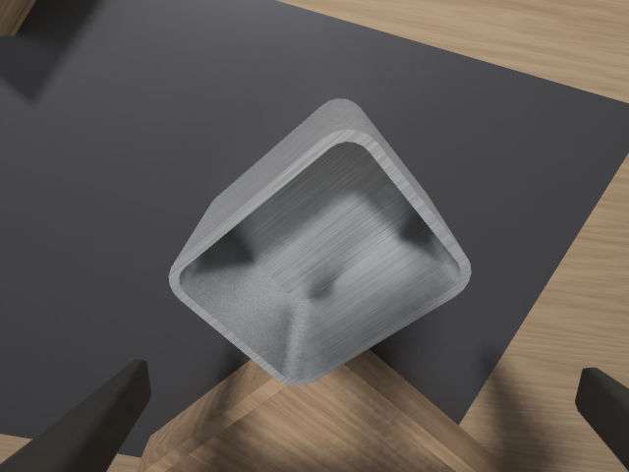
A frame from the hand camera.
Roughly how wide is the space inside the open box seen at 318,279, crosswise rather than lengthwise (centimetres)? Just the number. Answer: 6
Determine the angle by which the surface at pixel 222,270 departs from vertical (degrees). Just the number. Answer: 0
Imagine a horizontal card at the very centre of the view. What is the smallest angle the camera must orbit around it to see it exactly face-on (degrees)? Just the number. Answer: 27
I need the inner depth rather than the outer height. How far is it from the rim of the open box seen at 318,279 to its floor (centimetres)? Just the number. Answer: 5
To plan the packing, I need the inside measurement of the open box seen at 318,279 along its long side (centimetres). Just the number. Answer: 7
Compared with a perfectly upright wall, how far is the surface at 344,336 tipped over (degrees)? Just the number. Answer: 0
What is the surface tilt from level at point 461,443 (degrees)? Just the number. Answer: 90
